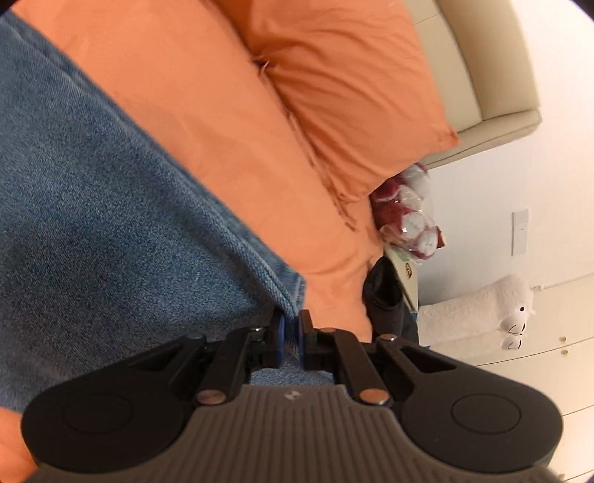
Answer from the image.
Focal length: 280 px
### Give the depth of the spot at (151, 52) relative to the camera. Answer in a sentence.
It's roughly 0.206 m from the lens.

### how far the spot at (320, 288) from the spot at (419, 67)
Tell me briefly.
Straight line: 0.461 m.

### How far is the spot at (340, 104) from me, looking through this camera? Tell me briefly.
Somewhere near 0.414 m.

